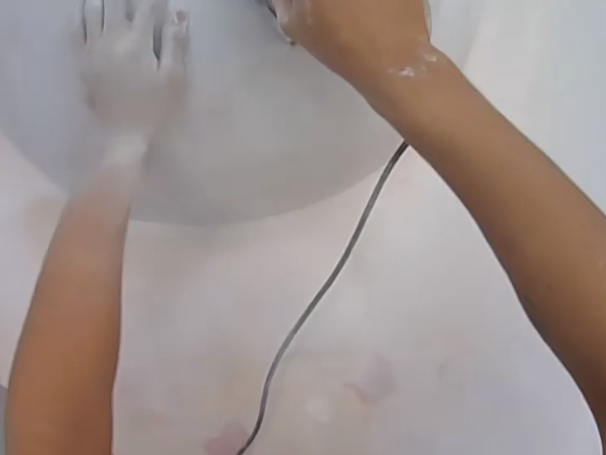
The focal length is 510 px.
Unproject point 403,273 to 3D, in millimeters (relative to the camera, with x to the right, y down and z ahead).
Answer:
(126, 58, 626)

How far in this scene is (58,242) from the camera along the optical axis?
13.70 inches

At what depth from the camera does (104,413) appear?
1.025ft

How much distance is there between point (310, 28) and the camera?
0.980ft

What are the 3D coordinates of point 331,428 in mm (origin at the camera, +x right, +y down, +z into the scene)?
(38, 255, 609)

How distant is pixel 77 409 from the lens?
284mm

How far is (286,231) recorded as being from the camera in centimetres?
62.6

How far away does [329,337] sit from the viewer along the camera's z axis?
634mm

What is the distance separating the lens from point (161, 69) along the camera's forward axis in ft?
1.33

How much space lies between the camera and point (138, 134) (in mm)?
421

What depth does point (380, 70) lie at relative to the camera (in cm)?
29.7

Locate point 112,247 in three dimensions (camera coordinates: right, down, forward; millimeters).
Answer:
(-147, 16, 374)
